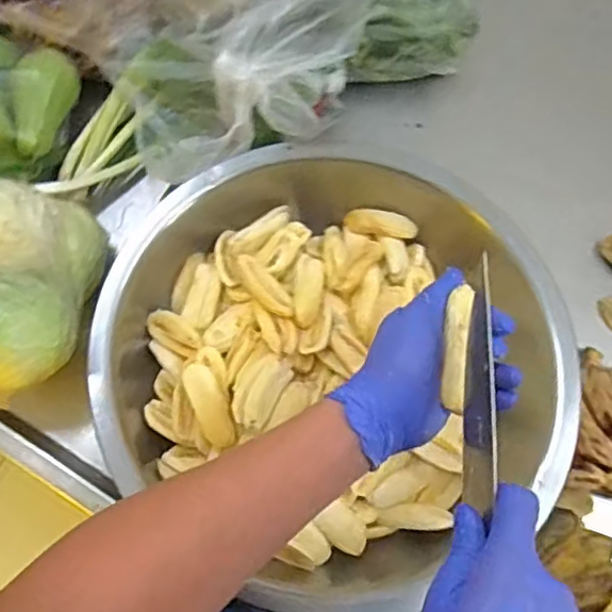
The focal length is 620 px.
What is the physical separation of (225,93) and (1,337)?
1.117ft

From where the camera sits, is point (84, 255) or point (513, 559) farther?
point (84, 255)

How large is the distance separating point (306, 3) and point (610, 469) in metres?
0.567

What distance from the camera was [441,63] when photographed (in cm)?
79.9

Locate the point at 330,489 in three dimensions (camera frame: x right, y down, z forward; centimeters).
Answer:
(1.4, 12.1, 42.3)

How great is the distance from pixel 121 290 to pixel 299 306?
0.180 m

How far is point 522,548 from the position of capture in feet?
1.182

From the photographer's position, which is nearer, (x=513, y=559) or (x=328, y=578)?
(x=513, y=559)

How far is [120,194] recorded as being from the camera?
0.760 meters

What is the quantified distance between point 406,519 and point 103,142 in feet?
1.807

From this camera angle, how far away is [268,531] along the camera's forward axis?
39.3 cm

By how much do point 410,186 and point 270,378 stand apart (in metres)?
0.277

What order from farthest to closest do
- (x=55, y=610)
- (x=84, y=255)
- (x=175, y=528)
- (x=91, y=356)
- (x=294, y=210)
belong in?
1. (x=294, y=210)
2. (x=84, y=255)
3. (x=91, y=356)
4. (x=175, y=528)
5. (x=55, y=610)

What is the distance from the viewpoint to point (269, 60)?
0.662 meters

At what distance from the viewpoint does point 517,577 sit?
34.8cm

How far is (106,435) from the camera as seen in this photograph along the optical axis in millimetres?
578

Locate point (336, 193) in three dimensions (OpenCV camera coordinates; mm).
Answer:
(34, -133, 739)

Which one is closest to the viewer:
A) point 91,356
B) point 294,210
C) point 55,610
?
point 55,610

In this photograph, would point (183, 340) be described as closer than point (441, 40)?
Yes

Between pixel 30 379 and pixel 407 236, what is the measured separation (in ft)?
1.383

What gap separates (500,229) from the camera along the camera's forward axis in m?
0.648

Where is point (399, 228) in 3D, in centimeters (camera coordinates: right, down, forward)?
(10.1, -8.6, 70.2)

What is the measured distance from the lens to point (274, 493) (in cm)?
39.0
